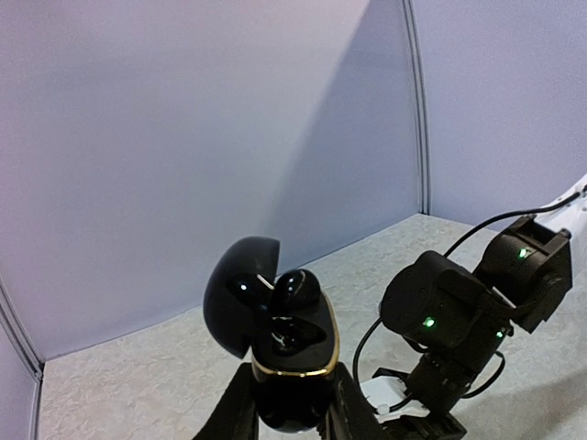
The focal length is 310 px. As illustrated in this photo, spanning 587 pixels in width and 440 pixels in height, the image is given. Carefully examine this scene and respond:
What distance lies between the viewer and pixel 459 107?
81.9cm

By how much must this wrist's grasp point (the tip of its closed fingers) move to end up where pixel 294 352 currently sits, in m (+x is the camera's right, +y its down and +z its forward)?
(0.001, -0.020, -0.022)

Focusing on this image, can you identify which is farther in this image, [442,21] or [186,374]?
[442,21]

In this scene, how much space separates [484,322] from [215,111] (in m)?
0.57

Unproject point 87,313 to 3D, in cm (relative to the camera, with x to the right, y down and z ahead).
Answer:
(-40.0, 19.1, 50.4)

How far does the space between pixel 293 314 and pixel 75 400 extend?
20.46 inches

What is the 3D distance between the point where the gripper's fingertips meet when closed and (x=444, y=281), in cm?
15.7

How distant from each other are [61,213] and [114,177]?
0.12 metres

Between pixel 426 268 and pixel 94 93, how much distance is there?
1.865ft

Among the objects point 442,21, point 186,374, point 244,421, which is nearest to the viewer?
point 244,421

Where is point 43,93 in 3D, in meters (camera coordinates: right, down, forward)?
(-0.432, -0.213, 0.397)

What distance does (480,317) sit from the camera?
0.21m

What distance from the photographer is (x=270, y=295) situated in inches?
3.20

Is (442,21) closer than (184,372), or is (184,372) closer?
(184,372)

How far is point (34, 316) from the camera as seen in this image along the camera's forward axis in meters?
0.44

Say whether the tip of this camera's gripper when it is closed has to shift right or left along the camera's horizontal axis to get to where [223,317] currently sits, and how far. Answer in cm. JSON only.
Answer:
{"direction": "left", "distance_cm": 1.8}

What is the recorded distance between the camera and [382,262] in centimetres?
70.4

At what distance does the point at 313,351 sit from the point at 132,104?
1.854ft

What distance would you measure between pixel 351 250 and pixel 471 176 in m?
0.46

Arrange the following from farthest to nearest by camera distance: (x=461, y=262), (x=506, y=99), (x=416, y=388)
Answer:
(x=506, y=99)
(x=461, y=262)
(x=416, y=388)

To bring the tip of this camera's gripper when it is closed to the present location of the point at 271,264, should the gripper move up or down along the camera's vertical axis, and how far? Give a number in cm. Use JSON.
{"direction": "up", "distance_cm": 3.8}

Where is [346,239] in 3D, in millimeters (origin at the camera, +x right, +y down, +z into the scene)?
(151, 65, 843)

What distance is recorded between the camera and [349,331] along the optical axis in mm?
491

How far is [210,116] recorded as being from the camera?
1.902 ft

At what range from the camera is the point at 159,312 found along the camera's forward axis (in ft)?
1.93

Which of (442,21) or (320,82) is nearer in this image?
(320,82)

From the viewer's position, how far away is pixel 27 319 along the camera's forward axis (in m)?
0.43
